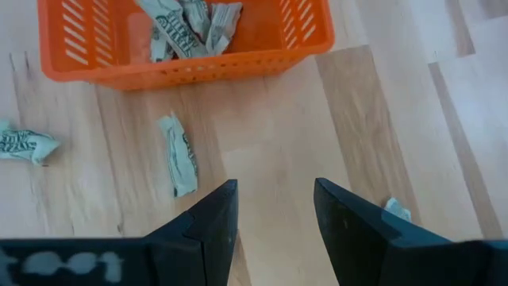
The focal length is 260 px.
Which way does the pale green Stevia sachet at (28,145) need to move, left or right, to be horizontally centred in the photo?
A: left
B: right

B: right

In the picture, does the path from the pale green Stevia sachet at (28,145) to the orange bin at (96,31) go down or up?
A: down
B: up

B: up

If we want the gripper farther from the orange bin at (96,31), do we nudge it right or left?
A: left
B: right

B: right

